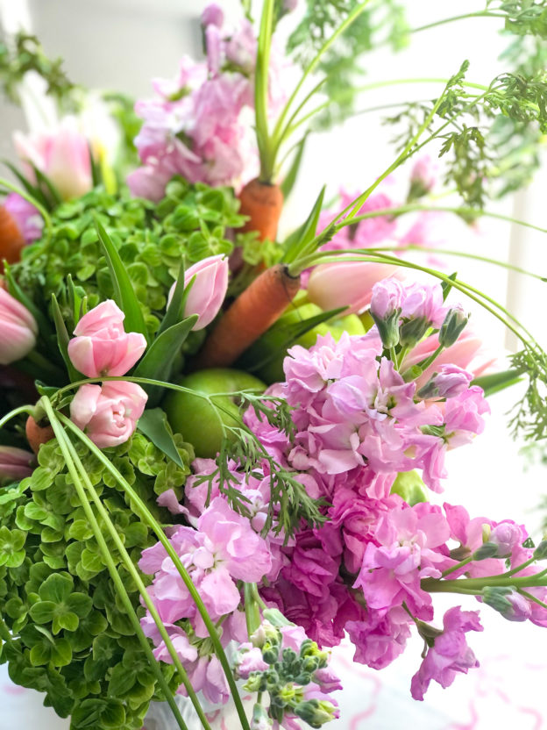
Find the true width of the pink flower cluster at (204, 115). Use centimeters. 9 cm
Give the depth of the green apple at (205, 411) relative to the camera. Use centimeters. 72 cm
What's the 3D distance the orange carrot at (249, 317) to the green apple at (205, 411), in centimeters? 9 cm
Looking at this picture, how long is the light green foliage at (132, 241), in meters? 0.17 m
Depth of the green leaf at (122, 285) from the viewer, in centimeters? 69 cm
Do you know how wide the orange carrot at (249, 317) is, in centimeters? 3 cm
